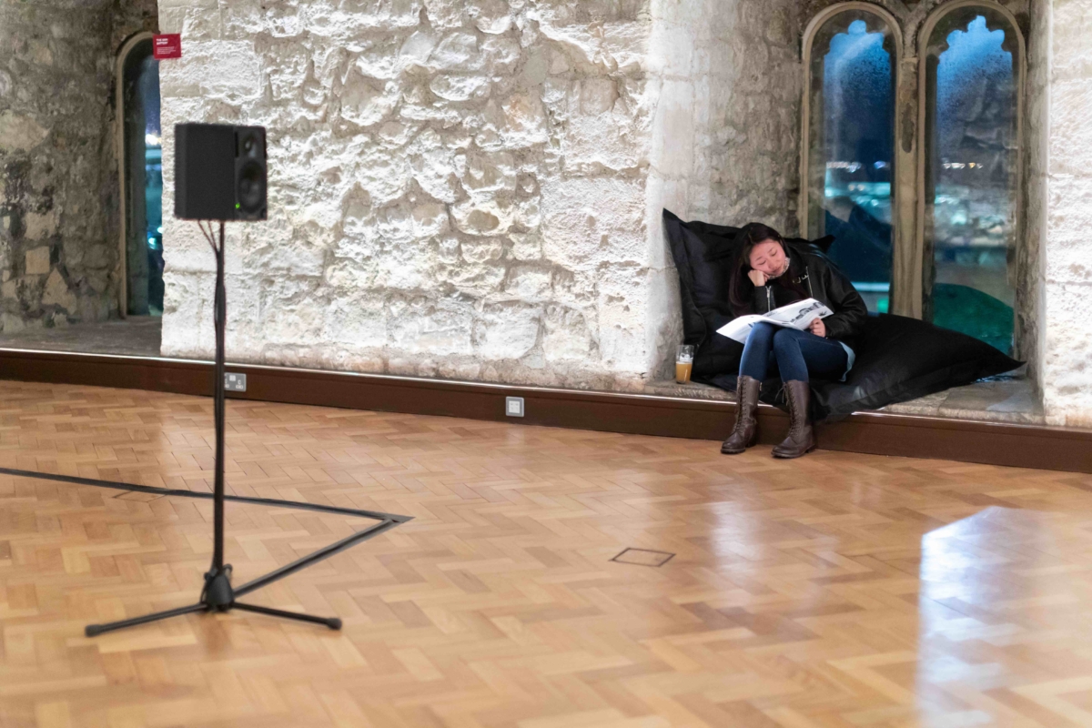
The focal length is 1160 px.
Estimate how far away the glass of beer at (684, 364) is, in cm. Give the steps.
Endpoints: (686, 344), (681, 383)
Physical size ≈ 18.2 cm
Apparent size = √((686 − 681)² + (383 − 344)²) = 39 px
Depth = focal length × physical size ÷ apparent size = 1160 × 18.2 ÷ 39 = 541.3 cm
